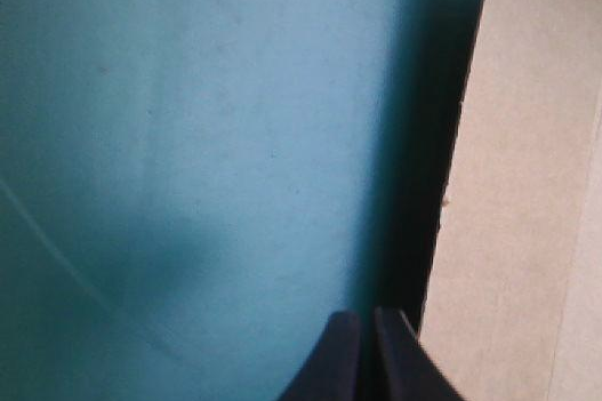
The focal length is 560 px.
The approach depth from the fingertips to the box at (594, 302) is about 13.8 centimetres.
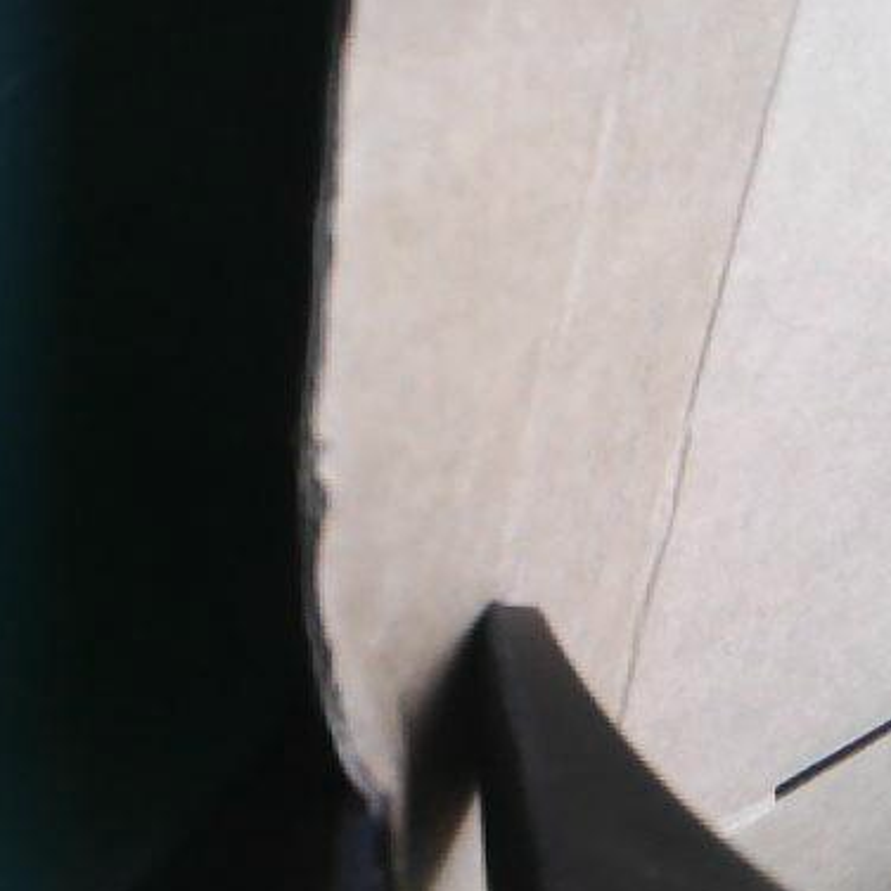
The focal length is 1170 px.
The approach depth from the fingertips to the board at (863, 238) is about 5.3 centimetres.
